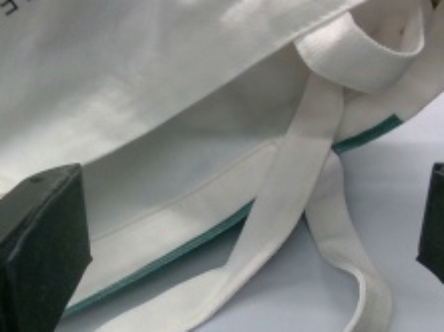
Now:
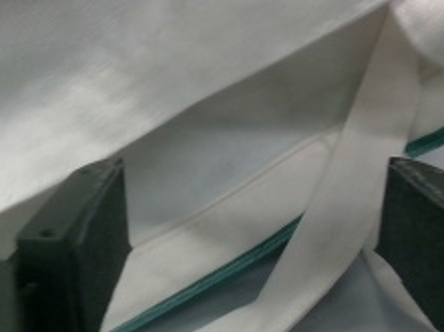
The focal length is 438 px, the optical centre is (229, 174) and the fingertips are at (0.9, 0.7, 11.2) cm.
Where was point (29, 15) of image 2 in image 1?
[64, 54]
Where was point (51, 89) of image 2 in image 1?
[76, 104]
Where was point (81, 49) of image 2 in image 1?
[98, 77]
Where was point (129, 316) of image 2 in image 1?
[130, 271]
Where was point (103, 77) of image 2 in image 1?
[113, 96]
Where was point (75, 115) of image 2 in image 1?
[93, 122]
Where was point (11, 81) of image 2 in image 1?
[50, 98]
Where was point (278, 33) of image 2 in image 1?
[228, 62]
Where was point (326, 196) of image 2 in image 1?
[273, 182]
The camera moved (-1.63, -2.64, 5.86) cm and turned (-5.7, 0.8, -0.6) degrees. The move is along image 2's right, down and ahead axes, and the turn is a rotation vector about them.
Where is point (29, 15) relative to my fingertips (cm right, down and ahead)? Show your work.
Match in image 1: (64, 54)
Lens distortion: small
Corrected for the turn = (64, 54) rotated by (5.7, -0.8, 0.6) degrees = (53, 3)
Shift in x = 53 - 29 = 24 px
Pixels from centre = 53 - 229 = -176 px
Depth = (focal length × move right - pixels from centre × move ahead) / shift = (438 × (-1.63) - (-176) × 5.86) / 24 = (-713.94 - (-1031.36)) / 24 = 317.42 / 24 = 13.2 cm
Right of the camera = (x - centre x) × depth / focal length = (29 - 229) × 13.2 / 438 = -6.0 cm
Down from the camera = (y - centre y) × depth / focal length = (15 - 174) × 13.2 / 438 = -4.8 cm
From the fingertips = (right, down, depth) - fingertips = (-6.0, -4.8, 13.2) - (0.9, 0.7, 11.2) = (-6.9, -5.5, 2.0) cm
Between the fingers? no
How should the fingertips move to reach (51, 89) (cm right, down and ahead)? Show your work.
Match in image 1: (76, 104)
Lens distortion: small
Corrected for the turn = (76, 104) rotated by (5.7, -0.8, 0.6) degrees = (67, 56)
Shift in y = 56 - 89 = -33 px
Pixels from centre = 56 - 174 = -118 px
Depth = (focal length × move down - pixels from centre × move ahead) / shift = (438 × (-2.64) - (-118) × 5.86) / (-33) = (-1156.32 - (-691.48)) / (-33) = -464.84 / (-33) = 14.1 cm
Right of the camera = (x - centre x) × depth / focal length = (51 - 229) × 14.1 / 438 = -5.7 cm
Down from the camera = (y - centre y) × depth / focal length = (89 - 174) × 14.1 / 438 = -2.7 cm
From the fingertips = (right, down, depth) - fingertips = (-5.7, -2.7, 14.1) - (0.9, 0.7, 11.2) = (-6.6, -3.4, 2.9) cm
Between the fingers? no
